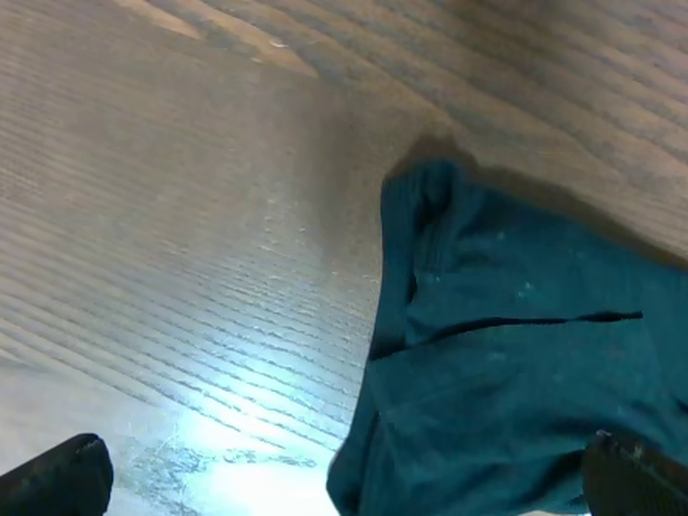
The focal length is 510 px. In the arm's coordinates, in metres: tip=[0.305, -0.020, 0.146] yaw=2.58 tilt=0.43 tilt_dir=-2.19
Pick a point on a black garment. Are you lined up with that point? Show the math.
Black garment: at (550, 339)
Where the gripper would land: (340, 340)
Error right in the picture ≈ 0.104 m
Error up in the picture ≈ 0.003 m
Picture right, in the arm's axes = (cos(yaw), sin(yaw)) = (cos(2.58), sin(2.58)) = (-0.846, 0.533)
Picture up, in the arm's axes = (-sin(yaw), cos(yaw)) = (-0.533, -0.846)
Move = error right * picture right + error up * picture up = 0.104 * (-0.846, 0.533) + 0.003 * (-0.533, -0.846) = (-0.090, 0.053) m
Goal = tip + move = (0.305, -0.020) + (-0.090, 0.053) = (0.215, 0.033) m
Length of the move = sqrt((-0.090)^2 + 0.053^2) = 0.104 m
Lined up (within 0.02 m)? 0.104 >= 0.02, so no
